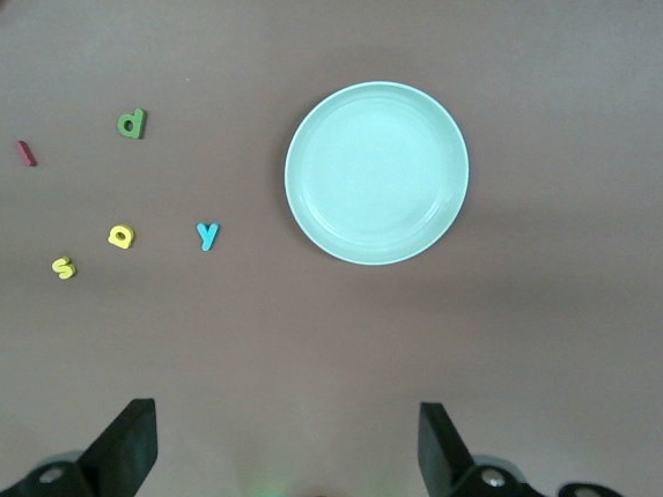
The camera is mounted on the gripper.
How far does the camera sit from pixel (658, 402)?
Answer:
about 0.619 m
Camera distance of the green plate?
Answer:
about 0.506 m
